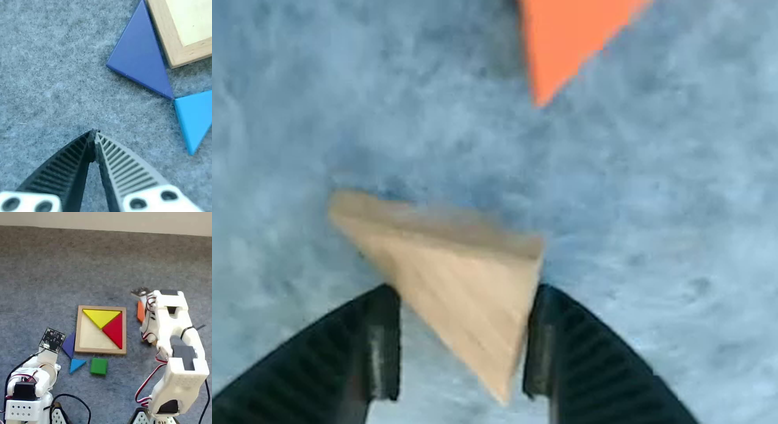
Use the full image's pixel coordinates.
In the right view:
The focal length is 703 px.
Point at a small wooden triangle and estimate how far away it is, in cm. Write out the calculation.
Pixel: (450, 277)
Edges: (410, 306), (498, 224)
Apparent span = √((498 - 410)² + (306 - 224)²) = 120 px
Real span ≈ 2.1 cm
Distance from the camera = focal length × real span / apparent span = 703 × 2.1 / 120 = 12.3 cm
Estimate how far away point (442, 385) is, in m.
0.138
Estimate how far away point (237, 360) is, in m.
0.143
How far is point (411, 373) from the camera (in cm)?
13.8
